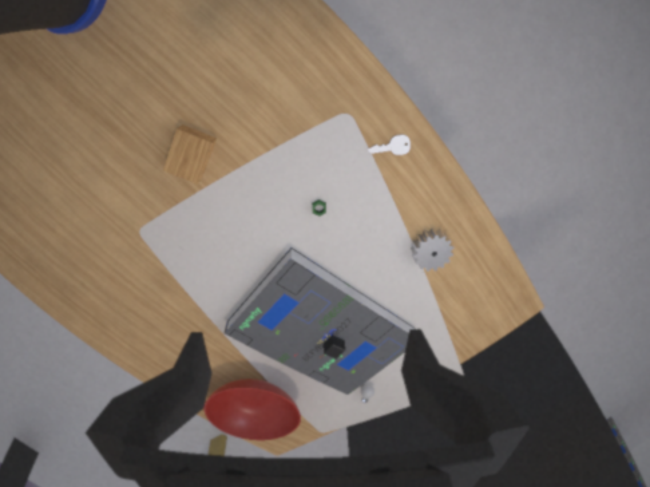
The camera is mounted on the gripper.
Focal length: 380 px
| viewer distance to the nut seen at (318,212) | 16.8 inches |
| real distance the bowl seen at (253,410) to the bulb seen at (367,392) | 8.1 inches |
| the block seen at (189,154)-the gear seen at (431,249) closer to camera | the block |
| pixel (339,328) depth value | 19.2 inches |
| the bowl seen at (253,410) camera distance | 24.1 inches |
| camera range to the key seen at (393,146) | 15.4 inches |
| camera-to-bulb seen at (367,392) distance | 22.6 inches |
| Distance (the gear seen at (431,249), the nut seen at (318,212)) | 5.6 inches |
